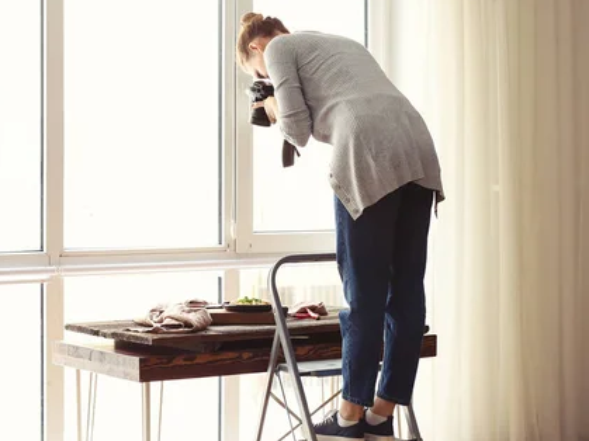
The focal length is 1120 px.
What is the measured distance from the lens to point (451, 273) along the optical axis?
4.04 meters

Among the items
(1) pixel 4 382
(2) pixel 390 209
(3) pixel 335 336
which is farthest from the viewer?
(1) pixel 4 382

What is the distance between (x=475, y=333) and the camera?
409 centimetres

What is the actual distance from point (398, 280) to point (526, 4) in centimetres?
184

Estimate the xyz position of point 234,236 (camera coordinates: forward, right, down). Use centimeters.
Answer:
(412, -22, 6)

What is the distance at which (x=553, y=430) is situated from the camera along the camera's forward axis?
418 cm

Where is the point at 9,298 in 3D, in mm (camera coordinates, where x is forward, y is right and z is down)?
(3762, -968, 265)

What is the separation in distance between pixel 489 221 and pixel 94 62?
1.53m

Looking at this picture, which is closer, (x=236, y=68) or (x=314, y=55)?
(x=314, y=55)

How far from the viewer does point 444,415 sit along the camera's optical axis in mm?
4033

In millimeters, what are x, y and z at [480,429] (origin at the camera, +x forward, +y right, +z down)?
(4105, 675, 760)

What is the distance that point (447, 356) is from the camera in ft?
13.2

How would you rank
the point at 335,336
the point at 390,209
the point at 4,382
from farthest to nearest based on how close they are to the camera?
the point at 4,382 → the point at 335,336 → the point at 390,209

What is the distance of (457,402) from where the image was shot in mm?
4067

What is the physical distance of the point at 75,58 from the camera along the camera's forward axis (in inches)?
152

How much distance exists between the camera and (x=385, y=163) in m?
2.63

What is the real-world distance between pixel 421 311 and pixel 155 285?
1.51 m

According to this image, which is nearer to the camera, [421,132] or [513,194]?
[421,132]

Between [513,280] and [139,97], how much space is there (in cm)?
151

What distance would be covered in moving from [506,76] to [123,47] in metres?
1.39

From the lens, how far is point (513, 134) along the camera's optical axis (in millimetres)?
4117

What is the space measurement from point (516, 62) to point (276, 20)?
141 cm

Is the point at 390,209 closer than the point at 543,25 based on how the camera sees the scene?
Yes
